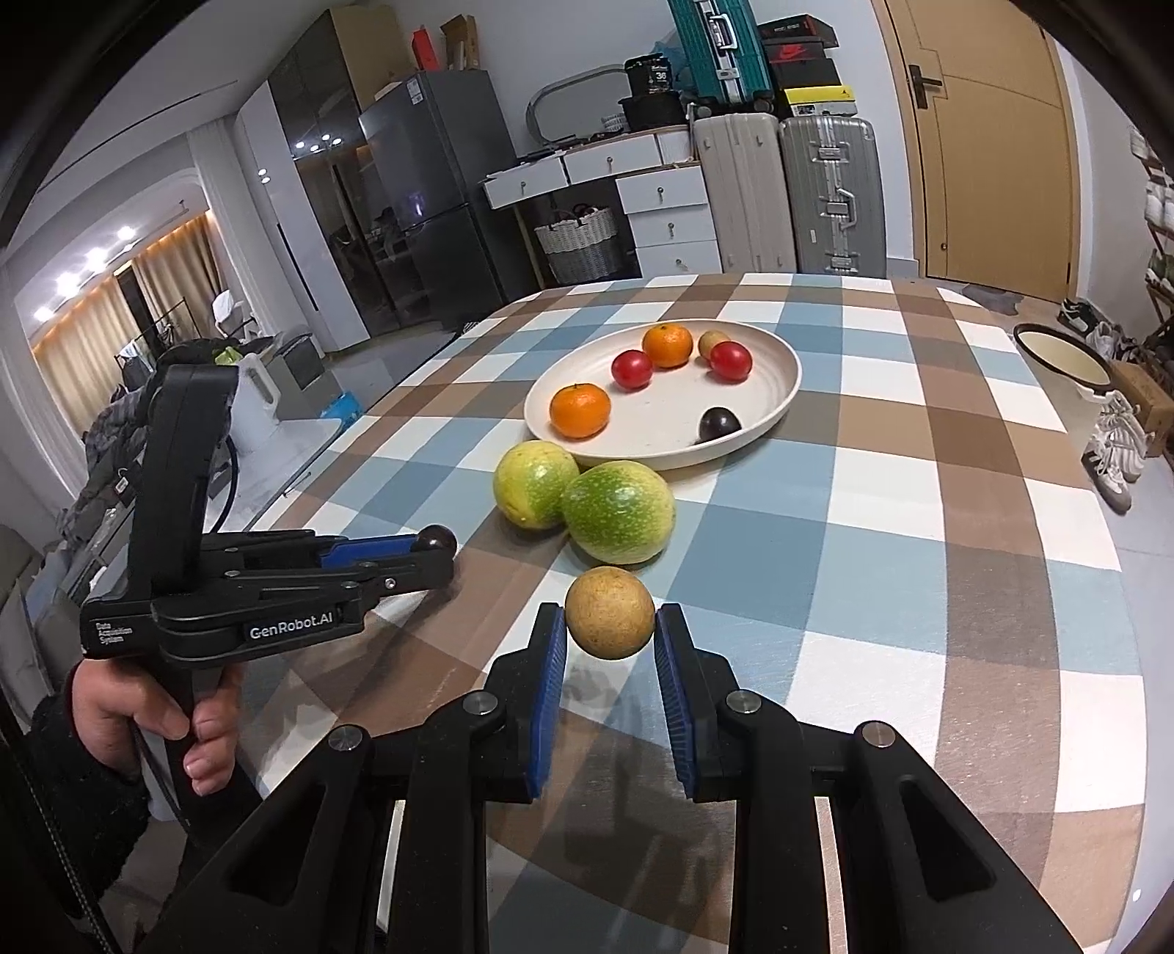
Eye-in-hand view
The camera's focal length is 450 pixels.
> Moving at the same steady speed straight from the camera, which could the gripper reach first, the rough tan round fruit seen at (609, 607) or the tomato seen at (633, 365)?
the rough tan round fruit
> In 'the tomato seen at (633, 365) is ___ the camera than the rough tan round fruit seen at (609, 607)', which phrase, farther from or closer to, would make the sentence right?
farther from
